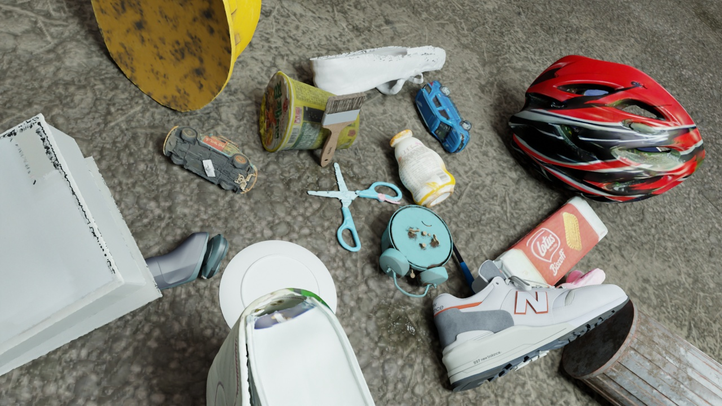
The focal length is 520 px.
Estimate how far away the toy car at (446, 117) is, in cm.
79.3
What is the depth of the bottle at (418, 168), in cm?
71.6
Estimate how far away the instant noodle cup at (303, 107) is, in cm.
67.2
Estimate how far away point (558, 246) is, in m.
0.734
